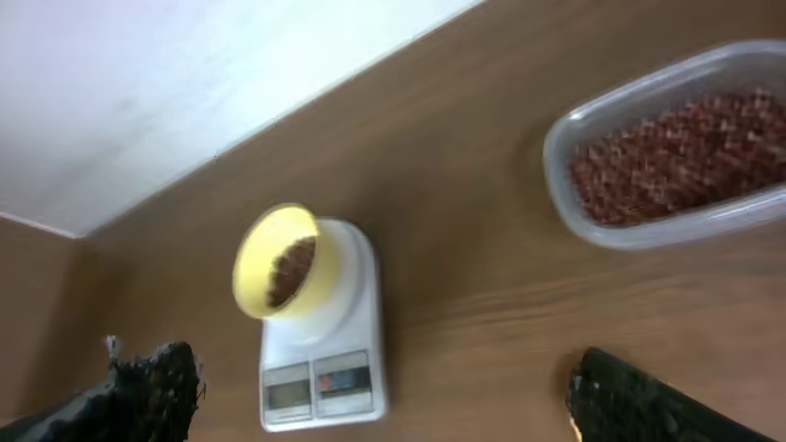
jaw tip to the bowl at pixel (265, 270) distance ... 39 centimeters
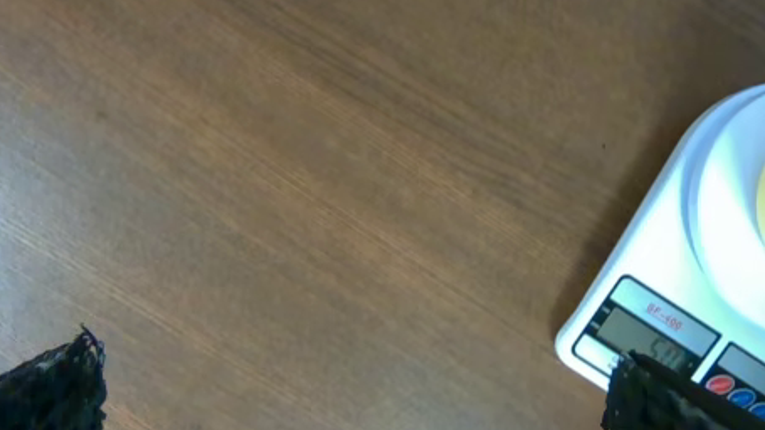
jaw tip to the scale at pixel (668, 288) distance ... 27 centimeters
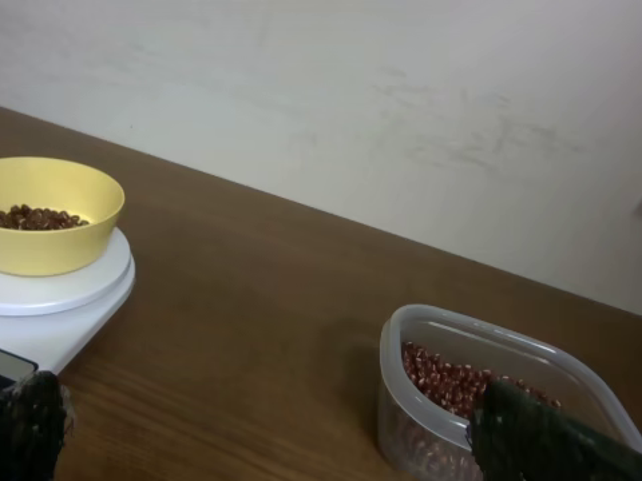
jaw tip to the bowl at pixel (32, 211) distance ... 34 centimeters
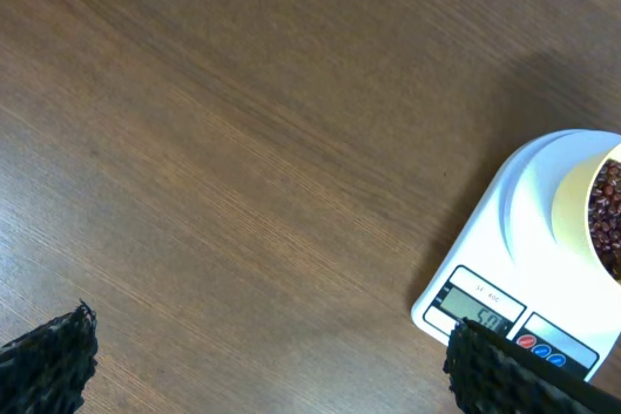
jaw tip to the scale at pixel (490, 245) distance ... 27 centimeters
